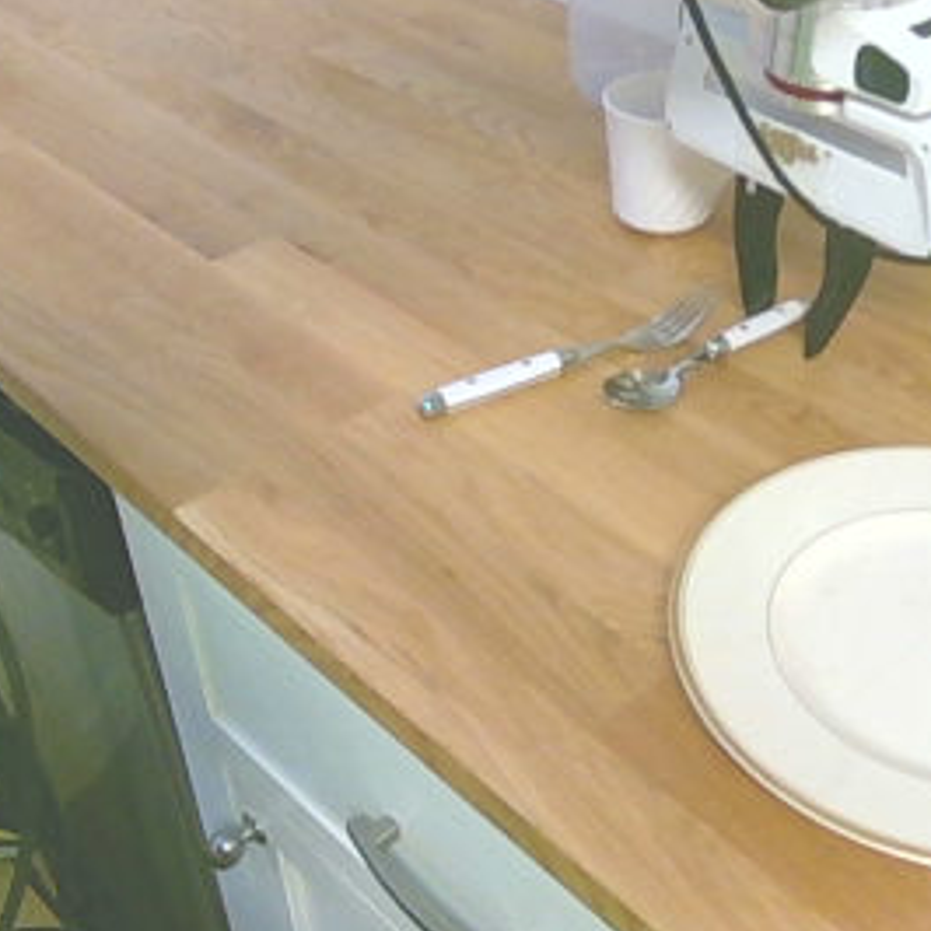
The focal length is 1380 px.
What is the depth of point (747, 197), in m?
0.772
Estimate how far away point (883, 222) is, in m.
0.693
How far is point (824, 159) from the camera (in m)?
0.707
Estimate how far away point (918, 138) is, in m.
0.646
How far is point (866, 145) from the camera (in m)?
0.685
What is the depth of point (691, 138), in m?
0.777
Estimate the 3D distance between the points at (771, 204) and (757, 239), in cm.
2.1
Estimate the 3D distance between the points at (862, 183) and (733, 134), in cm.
9.1
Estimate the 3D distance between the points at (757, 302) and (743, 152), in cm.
9.6
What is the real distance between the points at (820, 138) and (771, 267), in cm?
11.0
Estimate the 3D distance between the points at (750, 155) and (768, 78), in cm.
5.4
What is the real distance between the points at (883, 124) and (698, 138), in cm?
14.2
